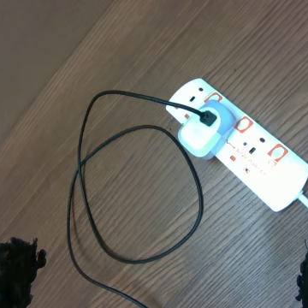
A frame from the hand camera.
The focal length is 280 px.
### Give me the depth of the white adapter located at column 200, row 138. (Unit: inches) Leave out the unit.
12.9

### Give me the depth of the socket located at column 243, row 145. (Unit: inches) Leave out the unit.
13.1

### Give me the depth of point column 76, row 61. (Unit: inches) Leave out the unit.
21.2

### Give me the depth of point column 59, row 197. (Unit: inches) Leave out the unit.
19.5

